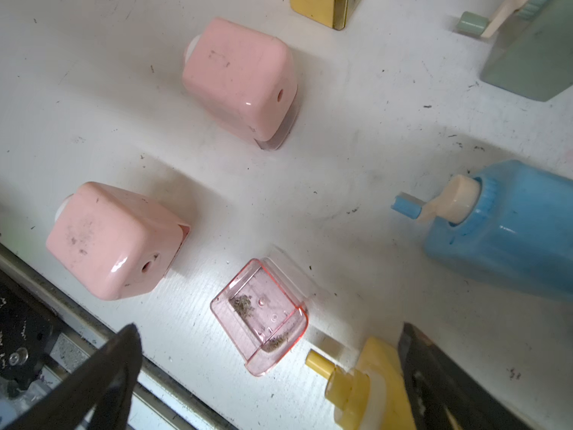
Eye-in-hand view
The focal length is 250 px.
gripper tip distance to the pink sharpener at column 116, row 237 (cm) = 12
